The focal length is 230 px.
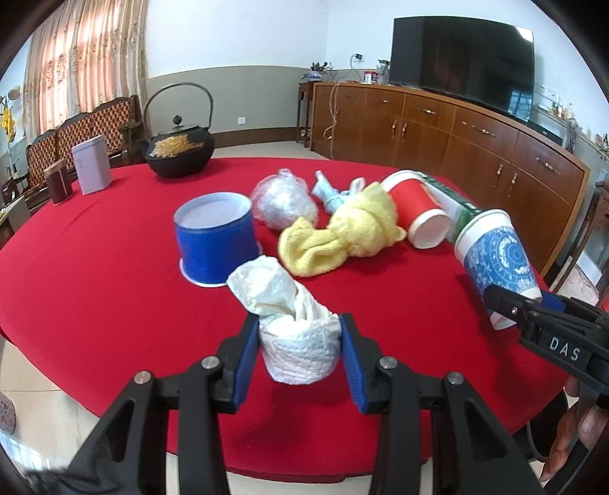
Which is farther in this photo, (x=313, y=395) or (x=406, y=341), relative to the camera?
(x=406, y=341)

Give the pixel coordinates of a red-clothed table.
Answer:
[95, 267]

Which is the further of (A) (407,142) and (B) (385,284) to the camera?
(A) (407,142)

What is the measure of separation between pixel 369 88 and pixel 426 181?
1.555 m

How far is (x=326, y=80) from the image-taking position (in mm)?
2038

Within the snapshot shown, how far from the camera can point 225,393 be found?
0.064 m

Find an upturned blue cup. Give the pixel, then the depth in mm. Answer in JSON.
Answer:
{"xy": [215, 238], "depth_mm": 169}

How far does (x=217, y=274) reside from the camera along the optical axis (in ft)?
0.603

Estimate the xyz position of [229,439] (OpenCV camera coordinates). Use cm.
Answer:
(-3.8, 10.0, 9.8)

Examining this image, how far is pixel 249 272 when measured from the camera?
0.109 meters

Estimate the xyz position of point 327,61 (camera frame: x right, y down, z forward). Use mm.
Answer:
(360, -2358, 1987)

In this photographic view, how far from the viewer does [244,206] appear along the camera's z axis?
0.193 m

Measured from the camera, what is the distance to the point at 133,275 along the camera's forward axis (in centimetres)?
18.9

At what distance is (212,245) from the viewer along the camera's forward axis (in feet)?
0.557

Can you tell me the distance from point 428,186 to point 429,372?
233mm

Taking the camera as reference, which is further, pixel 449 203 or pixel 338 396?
pixel 449 203

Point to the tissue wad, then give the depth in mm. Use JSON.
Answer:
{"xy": [293, 331], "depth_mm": 95}

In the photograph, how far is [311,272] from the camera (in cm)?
19.8

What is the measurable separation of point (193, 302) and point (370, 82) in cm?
223.5

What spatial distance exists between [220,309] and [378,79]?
219.0 centimetres
